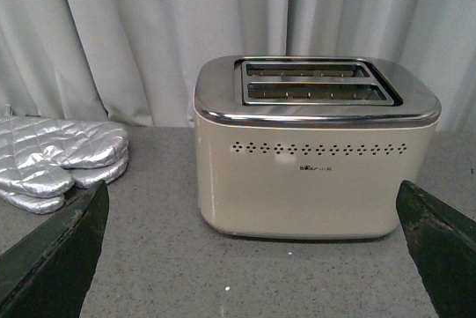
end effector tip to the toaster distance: 25 centimeters.
